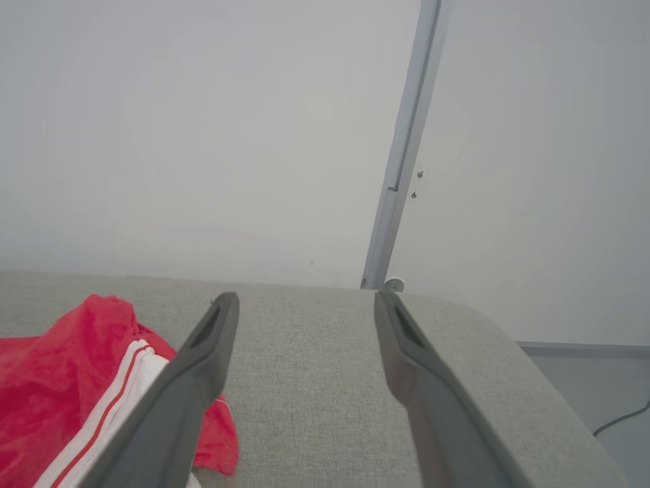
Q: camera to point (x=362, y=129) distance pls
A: Approx. 525 mm
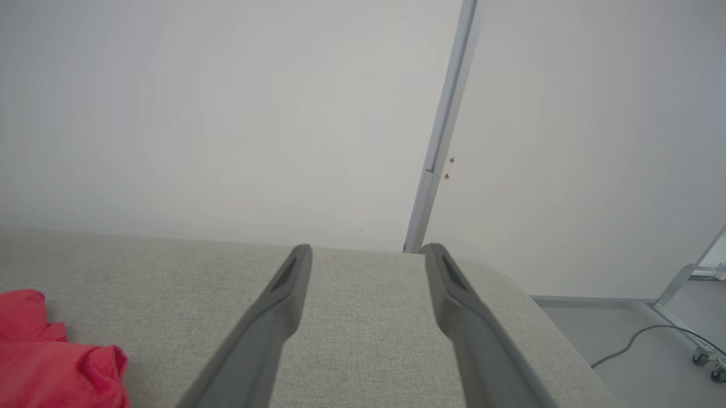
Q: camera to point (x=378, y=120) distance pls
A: Approx. 519 mm
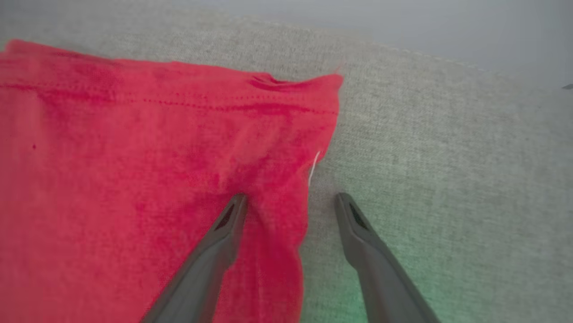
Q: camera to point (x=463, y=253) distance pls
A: Approx. 102 mm
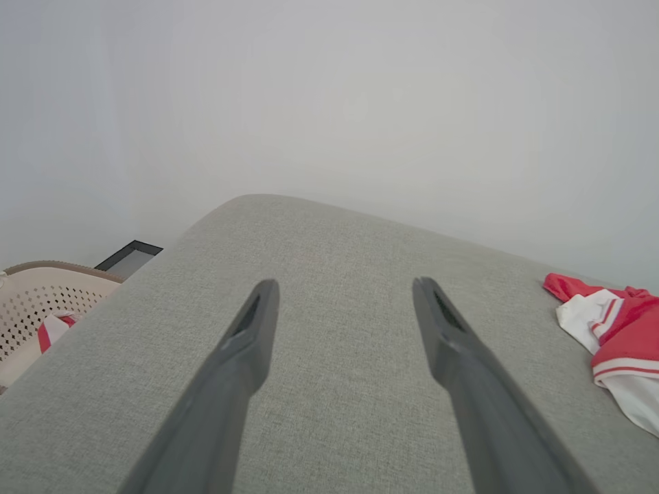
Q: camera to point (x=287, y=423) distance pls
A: Approx. 241 mm
